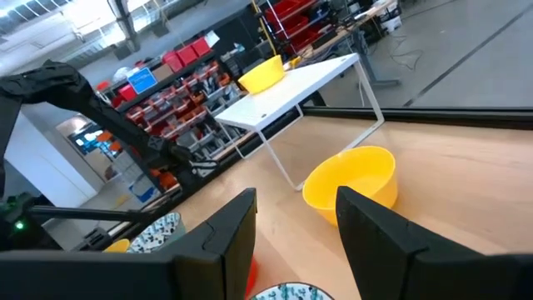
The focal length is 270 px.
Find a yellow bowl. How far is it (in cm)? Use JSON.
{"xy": [267, 73], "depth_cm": 62.2}
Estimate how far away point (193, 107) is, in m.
2.42
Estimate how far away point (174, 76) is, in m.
2.24
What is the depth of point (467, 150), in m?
0.32
